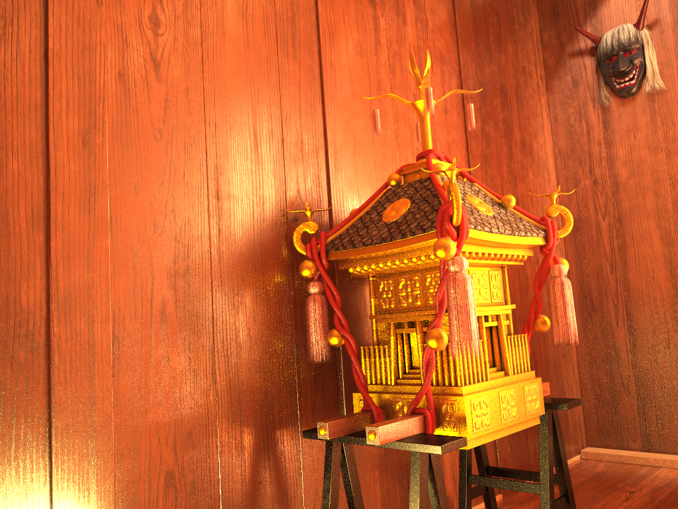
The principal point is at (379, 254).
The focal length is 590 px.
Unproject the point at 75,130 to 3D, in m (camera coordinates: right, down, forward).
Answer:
(-0.67, -0.27, 1.29)

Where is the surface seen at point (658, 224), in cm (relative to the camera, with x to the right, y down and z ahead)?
(129, -14, 271)

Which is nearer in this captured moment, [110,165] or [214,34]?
[110,165]

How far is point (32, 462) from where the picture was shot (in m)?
1.15

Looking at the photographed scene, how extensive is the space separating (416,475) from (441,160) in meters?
0.88

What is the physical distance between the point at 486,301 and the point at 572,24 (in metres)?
2.07

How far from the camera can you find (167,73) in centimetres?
149

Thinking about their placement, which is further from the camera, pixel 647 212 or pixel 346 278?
pixel 647 212

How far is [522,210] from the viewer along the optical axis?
67.5 inches

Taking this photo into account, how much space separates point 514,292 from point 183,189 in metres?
1.59

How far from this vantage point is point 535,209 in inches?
112

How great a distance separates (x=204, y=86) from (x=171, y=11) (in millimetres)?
201

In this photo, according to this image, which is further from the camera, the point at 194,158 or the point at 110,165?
the point at 194,158

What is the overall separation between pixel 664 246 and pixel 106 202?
7.75 ft

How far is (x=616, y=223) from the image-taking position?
112 inches

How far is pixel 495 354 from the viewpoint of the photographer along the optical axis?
1.59 m

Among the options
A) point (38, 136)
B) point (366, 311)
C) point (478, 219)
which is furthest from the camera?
point (366, 311)

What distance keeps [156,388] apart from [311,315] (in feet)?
1.49

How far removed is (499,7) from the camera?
2853 millimetres

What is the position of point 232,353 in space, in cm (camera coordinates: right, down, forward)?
(-38, 26, 152)

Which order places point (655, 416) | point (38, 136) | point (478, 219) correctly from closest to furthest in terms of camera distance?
point (38, 136) < point (478, 219) < point (655, 416)

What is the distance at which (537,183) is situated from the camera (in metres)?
2.90

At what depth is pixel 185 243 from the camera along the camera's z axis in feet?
4.79
